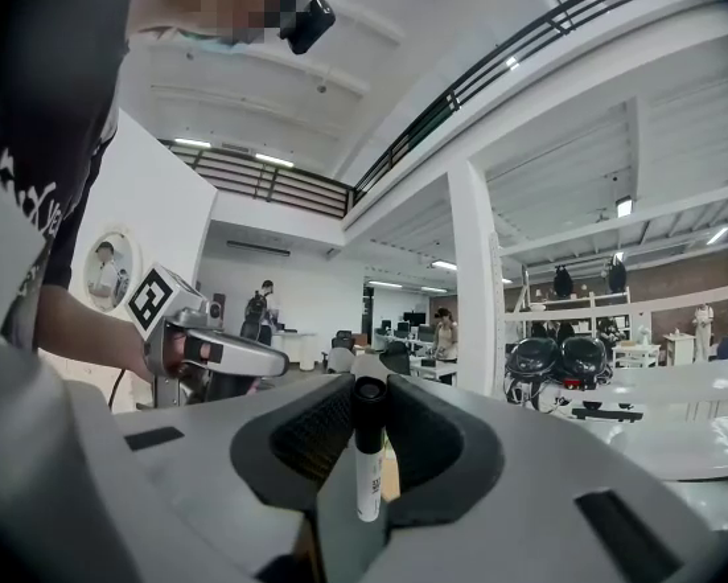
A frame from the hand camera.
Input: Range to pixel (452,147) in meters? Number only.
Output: 1.38
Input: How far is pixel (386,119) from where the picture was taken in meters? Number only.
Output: 3.55
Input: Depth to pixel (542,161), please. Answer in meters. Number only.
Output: 1.29
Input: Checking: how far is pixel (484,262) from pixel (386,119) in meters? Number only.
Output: 4.35
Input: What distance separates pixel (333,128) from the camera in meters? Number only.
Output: 4.55
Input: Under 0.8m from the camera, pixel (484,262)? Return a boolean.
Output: false
